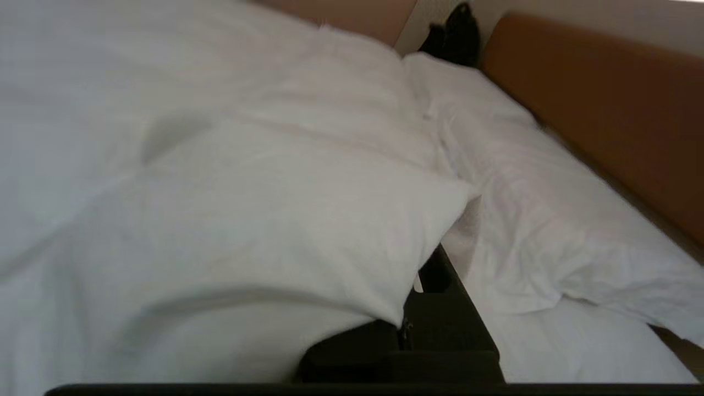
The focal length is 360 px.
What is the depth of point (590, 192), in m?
0.755
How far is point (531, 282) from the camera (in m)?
0.537
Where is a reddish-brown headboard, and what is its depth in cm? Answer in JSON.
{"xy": [610, 104], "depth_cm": 93.0}
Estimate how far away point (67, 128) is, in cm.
47.7
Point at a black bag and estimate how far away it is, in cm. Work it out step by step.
Location: (454, 32)
Edge pixels: (432, 23), (481, 39)
Size in pixels = sqrt((481 - 432)**2 + (39 - 23)**2) = 52 px
Actual size ~ 27.7 cm
Distance from the camera = focal length * actual size / size in pixels = 360 * 27.7 / 52 = 191.8 cm
